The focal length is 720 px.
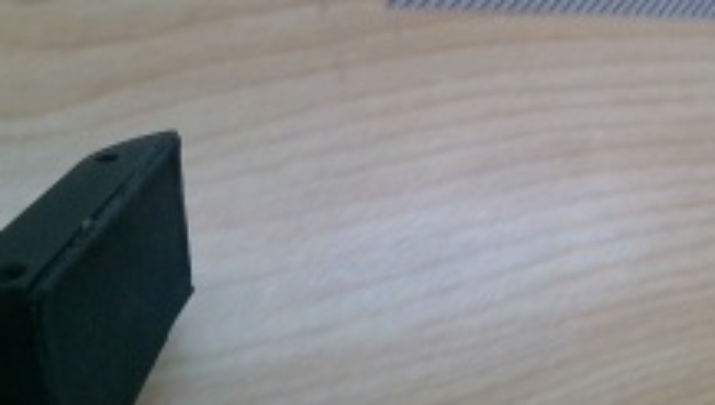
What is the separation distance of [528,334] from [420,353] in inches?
0.88

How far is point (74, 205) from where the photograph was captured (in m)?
0.075

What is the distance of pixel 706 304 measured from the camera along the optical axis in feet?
0.488

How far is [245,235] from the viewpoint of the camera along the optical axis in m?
0.127

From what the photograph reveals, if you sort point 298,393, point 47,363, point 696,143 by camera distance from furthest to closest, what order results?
point 696,143 → point 298,393 → point 47,363

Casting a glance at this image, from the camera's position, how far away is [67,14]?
0.134 metres

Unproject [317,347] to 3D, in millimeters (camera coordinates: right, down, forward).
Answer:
(-6, 24, 122)

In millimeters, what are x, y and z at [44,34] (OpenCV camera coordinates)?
(-57, -31, 131)

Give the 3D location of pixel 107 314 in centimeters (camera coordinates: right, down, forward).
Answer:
(-2.5, 1.1, 7.5)

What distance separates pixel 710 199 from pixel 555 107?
0.042 metres

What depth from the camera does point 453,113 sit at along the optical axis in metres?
0.150

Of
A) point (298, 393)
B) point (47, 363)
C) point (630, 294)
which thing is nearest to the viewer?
point (47, 363)

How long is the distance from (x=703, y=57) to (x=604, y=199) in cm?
6.2

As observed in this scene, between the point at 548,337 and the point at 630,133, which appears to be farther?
the point at 630,133

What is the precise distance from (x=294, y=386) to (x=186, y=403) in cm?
1.7

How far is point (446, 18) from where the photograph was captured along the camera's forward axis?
161 mm

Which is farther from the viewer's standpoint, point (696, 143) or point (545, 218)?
point (696, 143)

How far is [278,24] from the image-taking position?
147mm

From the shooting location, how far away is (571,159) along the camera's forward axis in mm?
155

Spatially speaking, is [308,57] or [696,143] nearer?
[308,57]

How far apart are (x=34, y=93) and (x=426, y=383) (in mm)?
84

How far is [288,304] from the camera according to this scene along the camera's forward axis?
0.124 meters
